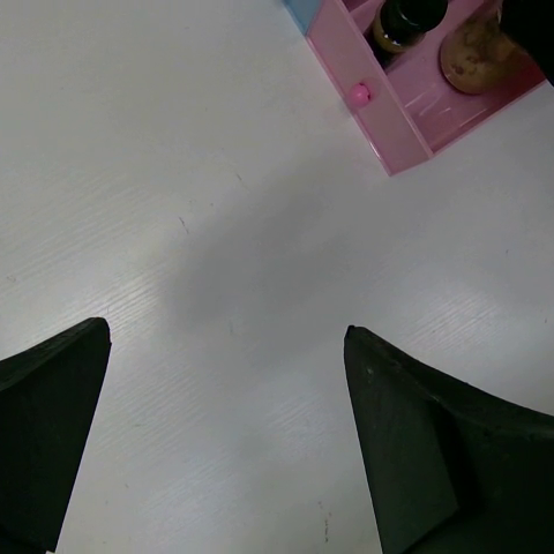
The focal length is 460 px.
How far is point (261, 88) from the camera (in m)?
0.403
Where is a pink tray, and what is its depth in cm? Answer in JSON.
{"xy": [402, 115], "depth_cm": 34.6}
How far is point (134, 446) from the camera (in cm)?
40.1
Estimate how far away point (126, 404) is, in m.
0.399
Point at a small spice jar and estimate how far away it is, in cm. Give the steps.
Location: (479, 57)
Endpoints: (464, 22), (496, 86)
Size in the image = sqrt((496 - 464)^2 + (86 - 22)^2) = 72 px
Real size: about 6.0 cm
Depth = focal length * real size / size in the image = 460 * 6.0 / 72 = 38.3 cm
